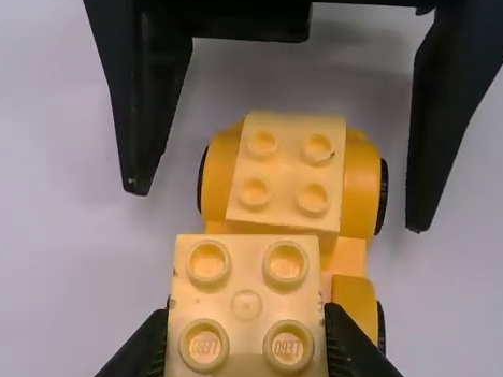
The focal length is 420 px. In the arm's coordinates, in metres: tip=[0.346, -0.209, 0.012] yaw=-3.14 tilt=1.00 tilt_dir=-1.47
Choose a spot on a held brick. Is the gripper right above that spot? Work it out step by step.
Held brick: pixel (247, 345)
Spot straight below the gripper: (246, 330)
Error right in the picture ~ 0.002 m
Error up in the picture ~ -0.005 m
Picture right, in the arm's axes = (cos(yaw), sin(yaw)) = (cos(-3.14), sin(-3.14)) = (-1.000, -0.002)
Picture up, in the arm's axes = (-sin(yaw), cos(yaw)) = (0.002, -1.000)
Move = error right * picture right + error up * picture up = 0.002 * (-1.000, -0.002) + (-0.005) * (0.002, -1.000) = (-0.002, 0.005) m
Target = tip + move = (0.346, -0.209) + (-0.002, 0.005) = (0.344, -0.204) m
Distance to move = sqrt((-0.002)**2 + 0.005**2) = 0.005 m
Lined up (within 0.02 m)? 0.005 < 0.02, so yes
